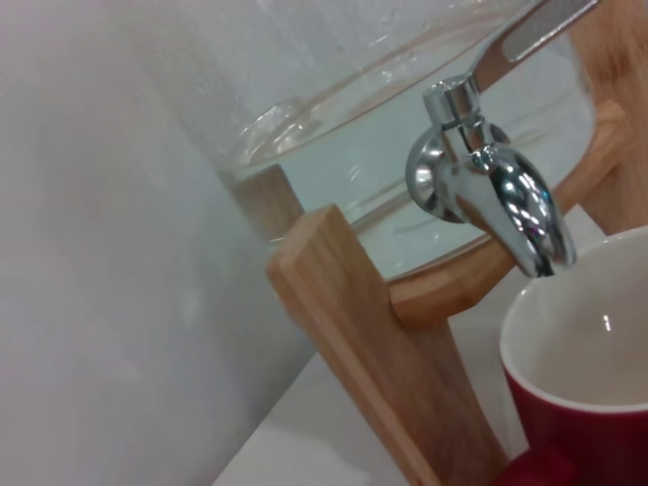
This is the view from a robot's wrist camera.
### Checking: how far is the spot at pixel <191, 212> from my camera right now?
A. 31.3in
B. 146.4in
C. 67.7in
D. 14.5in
D. 14.5in

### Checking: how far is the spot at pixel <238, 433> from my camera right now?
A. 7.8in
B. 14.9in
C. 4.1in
B. 14.9in

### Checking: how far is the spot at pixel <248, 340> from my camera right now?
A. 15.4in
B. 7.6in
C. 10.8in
A. 15.4in

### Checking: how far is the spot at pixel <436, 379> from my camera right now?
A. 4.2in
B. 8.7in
B. 8.7in

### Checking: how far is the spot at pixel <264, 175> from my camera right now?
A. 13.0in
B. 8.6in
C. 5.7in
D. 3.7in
B. 8.6in

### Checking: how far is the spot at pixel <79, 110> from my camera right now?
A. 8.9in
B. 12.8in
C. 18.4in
B. 12.8in

